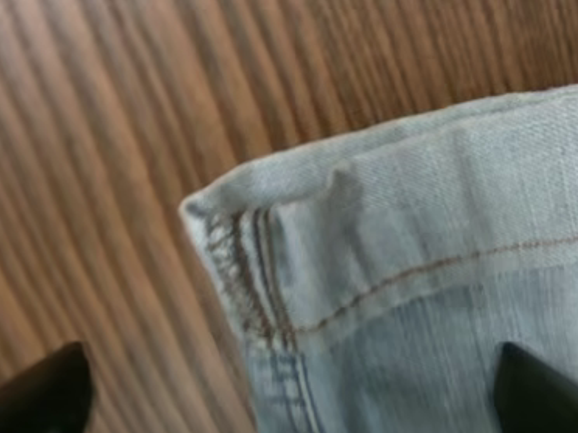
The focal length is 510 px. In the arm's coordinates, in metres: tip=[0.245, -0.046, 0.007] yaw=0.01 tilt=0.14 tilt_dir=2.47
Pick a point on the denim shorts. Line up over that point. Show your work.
Denim shorts: at (560, 219)
Spot straight below the gripper: (298, 325)
Offset right in the image: about 0.051 m
Offset up in the image: about 0.024 m
Image right, in the arm's axes = (cos(yaw), sin(yaw)) = (cos(0.01), sin(0.01)) = (1.000, 0.010)
Image up, in the arm's axes = (-sin(yaw), cos(yaw)) = (-0.010, 1.000)
Move = offset right * image right + offset up * image up = 0.051 * (1.000, 0.010) + 0.024 * (-0.010, 1.000) = (0.051, 0.025) m
Target = tip + move = (0.245, -0.046) + (0.051, 0.025) = (0.296, -0.021) m
Length of the move = sqrt(0.051^2 + 0.025^2) = 0.057 m
Already lined up (within 0.02 m)? 0.057 >= 0.02, so no
